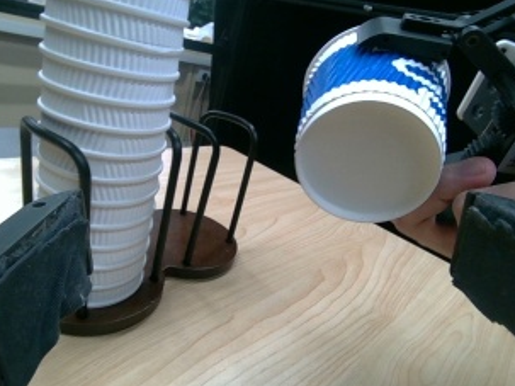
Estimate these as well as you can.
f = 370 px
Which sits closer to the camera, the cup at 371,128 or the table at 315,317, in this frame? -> cup
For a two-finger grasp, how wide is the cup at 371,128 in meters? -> 0.055
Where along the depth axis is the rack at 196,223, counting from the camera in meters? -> 0.305
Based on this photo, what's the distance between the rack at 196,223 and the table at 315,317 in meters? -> 0.130
